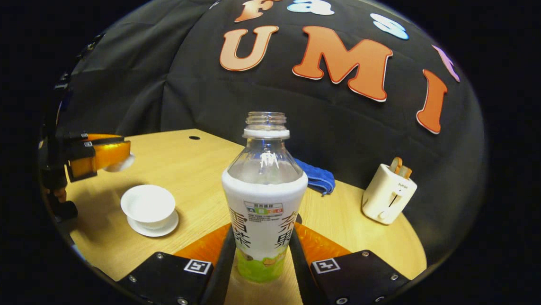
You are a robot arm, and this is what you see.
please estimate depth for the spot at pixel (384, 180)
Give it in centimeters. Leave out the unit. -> 33.6
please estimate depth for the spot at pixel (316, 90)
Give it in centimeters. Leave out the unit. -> 47.8
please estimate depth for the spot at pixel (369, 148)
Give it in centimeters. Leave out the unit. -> 47.5
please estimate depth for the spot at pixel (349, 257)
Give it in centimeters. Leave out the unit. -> 6.2
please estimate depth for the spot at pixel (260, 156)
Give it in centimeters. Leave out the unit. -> 9.1
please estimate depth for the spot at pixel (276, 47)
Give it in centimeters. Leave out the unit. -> 45.8
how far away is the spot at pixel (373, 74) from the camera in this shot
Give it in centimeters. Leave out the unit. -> 37.1
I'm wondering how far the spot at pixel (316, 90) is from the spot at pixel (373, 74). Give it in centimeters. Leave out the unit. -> 23.5
